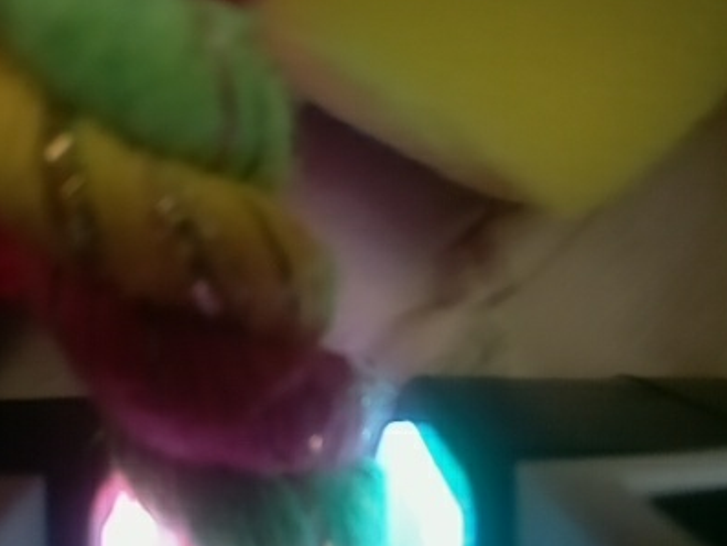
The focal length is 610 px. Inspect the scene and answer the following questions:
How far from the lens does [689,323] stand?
0.280ft

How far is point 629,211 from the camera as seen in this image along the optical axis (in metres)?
0.082

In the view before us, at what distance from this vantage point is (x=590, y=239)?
8.1cm

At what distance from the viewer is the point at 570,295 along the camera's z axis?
3.23 inches

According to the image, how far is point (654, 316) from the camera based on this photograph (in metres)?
0.084

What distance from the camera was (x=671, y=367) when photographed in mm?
86
